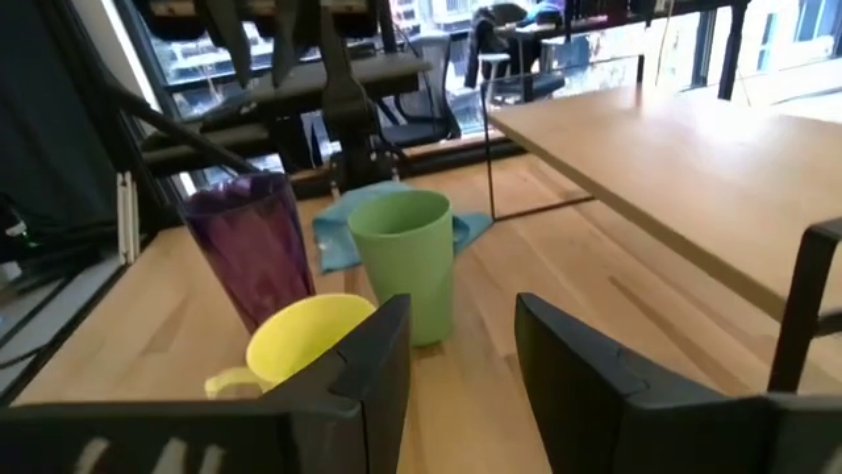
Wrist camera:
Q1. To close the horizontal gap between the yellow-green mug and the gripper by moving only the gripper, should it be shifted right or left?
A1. Left

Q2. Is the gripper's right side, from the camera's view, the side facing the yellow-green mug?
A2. No

